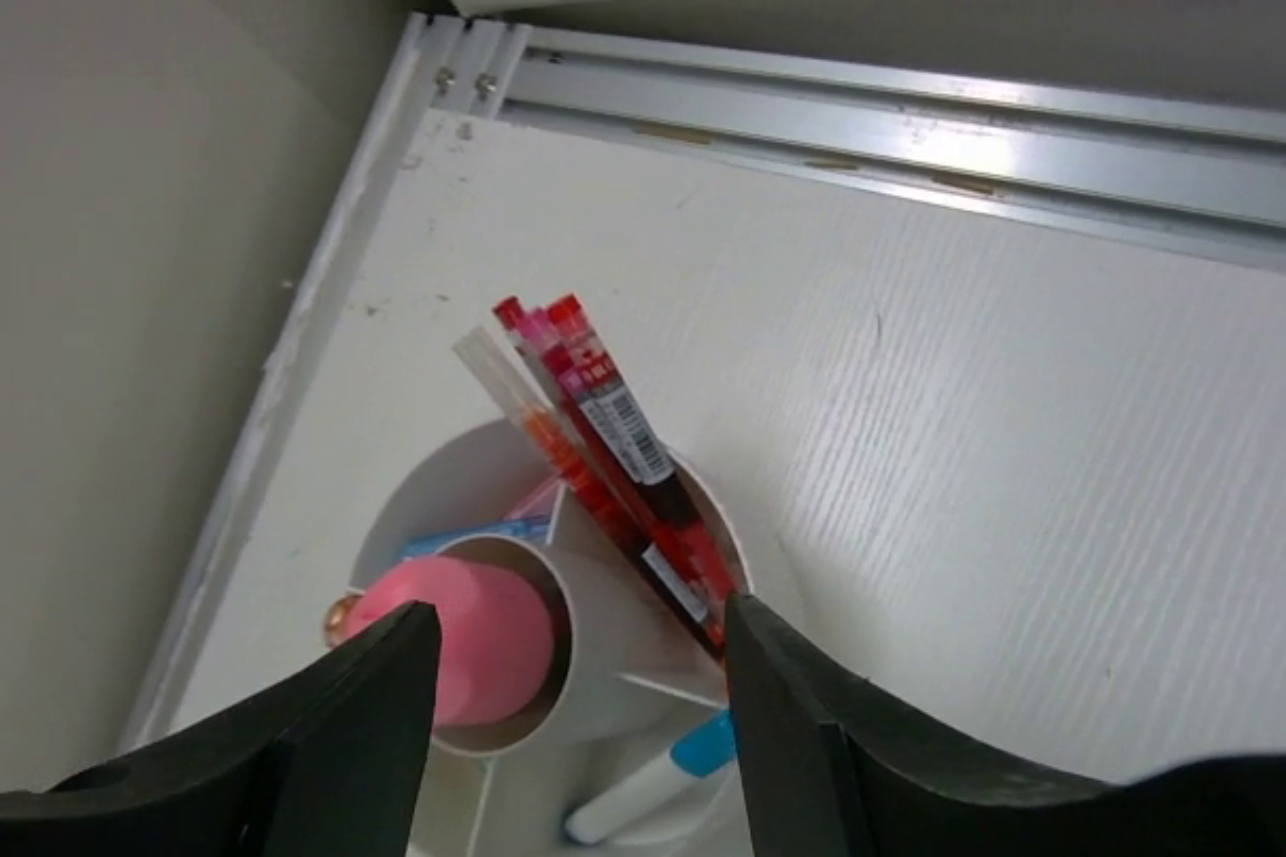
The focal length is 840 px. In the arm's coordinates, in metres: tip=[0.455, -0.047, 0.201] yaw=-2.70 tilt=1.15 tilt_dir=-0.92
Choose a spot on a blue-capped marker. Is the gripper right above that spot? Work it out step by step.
Blue-capped marker: at (660, 783)
Spot straight below the gripper: (810, 662)
Offset right in the picture ≈ -0.024 m
Offset up in the picture ≈ -0.037 m
Picture right, in the arm's axes = (cos(yaw), sin(yaw)) = (cos(-2.70), sin(-2.70)) = (-0.904, -0.427)
Picture up, in the arm's axes = (-sin(yaw), cos(yaw)) = (0.427, -0.904)
Move = offset right × picture right + offset up × picture up = -0.024 × (-0.904, -0.427) + (-0.037) × (0.427, -0.904) = (0.006, 0.044) m
Target = tip + move = (0.455, -0.047) + (0.006, 0.044) = (0.461, -0.003) m
Distance to move = √(0.006² + 0.044²) = 0.044 m
Lined up (within 0.02 m)? 0.044 ≥ 0.02, so no
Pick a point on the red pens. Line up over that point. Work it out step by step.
Red pens: at (628, 492)
Spot straight below the gripper: (810, 662)
Offset right in the picture ≈ -0.028 m
Offset up in the picture ≈ 0.044 m
Picture right, in the arm's axes = (cos(yaw), sin(yaw)) = (cos(-2.70), sin(-2.70)) = (-0.904, -0.427)
Picture up, in the arm's axes = (-sin(yaw), cos(yaw)) = (0.427, -0.904)
Move = offset right × picture right + offset up × picture up = -0.028 × (-0.904, -0.427) + 0.044 × (0.427, -0.904) = (0.044, -0.028) m
Target = tip + move = (0.455, -0.047) + (0.044, -0.028) = (0.499, -0.075) m
Distance to move = √(0.044² + (-0.028)²) = 0.052 m
Lined up to begin with (within 0.02 m)? 0.052 ≥ 0.02, so no
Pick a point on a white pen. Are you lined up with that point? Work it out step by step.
White pen: at (500, 385)
Spot straight below the gripper: (810, 662)
Offset right in the picture ≈ -0.054 m
Offset up in the picture ≈ 0.072 m
Picture right, in the arm's axes = (cos(yaw), sin(yaw)) = (cos(-2.70), sin(-2.70)) = (-0.904, -0.427)
Picture up, in the arm's axes = (-sin(yaw), cos(yaw)) = (0.427, -0.904)
Move = offset right × picture right + offset up × picture up = -0.054 × (-0.904, -0.427) + 0.072 × (0.427, -0.904) = (0.080, -0.042) m
Target = tip + move = (0.455, -0.047) + (0.080, -0.042) = (0.535, -0.089) m
Distance to move = √(0.080² + (-0.042)²) = 0.090 m
Lined up (within 0.02 m)? 0.090 ≥ 0.02, so no
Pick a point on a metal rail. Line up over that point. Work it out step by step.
Metal rail: at (819, 120)
Spot straight below the gripper: (810, 662)
Offset right in the picture ≈ 0.018 m
Offset up in the picture ≈ 0.228 m
Picture right, in the arm's axes = (cos(yaw), sin(yaw)) = (cos(-2.70), sin(-2.70)) = (-0.904, -0.427)
Picture up, in the arm's axes = (-sin(yaw), cos(yaw)) = (0.427, -0.904)
Move = offset right × picture right + offset up × picture up = 0.018 × (-0.904, -0.427) + 0.228 × (0.427, -0.904) = (0.081, -0.214) m
Target = tip + move = (0.455, -0.047) + (0.081, -0.214) = (0.536, -0.261) m
Distance to move = √(0.081² + (-0.214)²) = 0.229 m
Lined up to begin with (within 0.02 m)? 0.229 ≥ 0.02, so no
